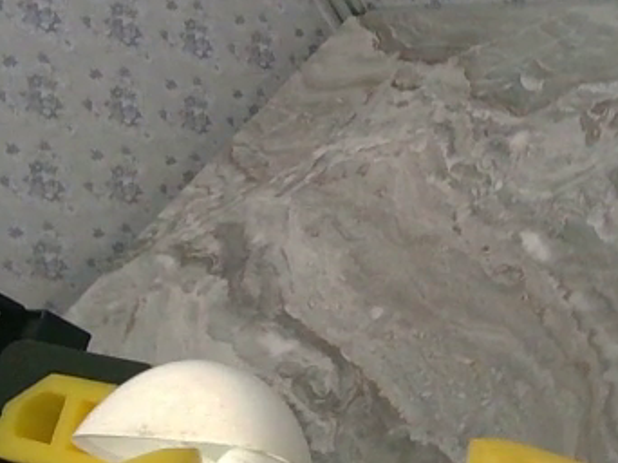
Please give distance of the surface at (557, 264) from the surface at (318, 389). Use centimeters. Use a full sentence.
A string stretched from the surface at (557, 264) to the surface at (318, 389) would measure 17.1 cm.
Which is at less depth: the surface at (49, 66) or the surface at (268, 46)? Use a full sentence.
Between the surface at (49, 66) and the surface at (268, 46), the one more in the foreground is the surface at (49, 66).
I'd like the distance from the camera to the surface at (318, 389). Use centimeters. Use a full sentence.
The estimated depth of the surface at (318, 389) from the camera is 46.5 cm.
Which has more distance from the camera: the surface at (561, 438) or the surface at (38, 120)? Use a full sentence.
Of the two, the surface at (38, 120) and the surface at (561, 438), the farther is the surface at (38, 120).
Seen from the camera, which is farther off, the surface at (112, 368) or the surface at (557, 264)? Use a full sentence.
Ranking the surface at (112, 368) and the surface at (557, 264) by depth, the farther comes out as the surface at (557, 264).
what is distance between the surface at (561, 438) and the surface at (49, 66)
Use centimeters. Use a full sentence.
Between the surface at (561, 438) and the surface at (49, 66), the distance is 60.4 cm.
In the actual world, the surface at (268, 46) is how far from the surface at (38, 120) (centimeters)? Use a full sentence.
The distance from the surface at (268, 46) to the surface at (38, 120) is 28.8 cm.
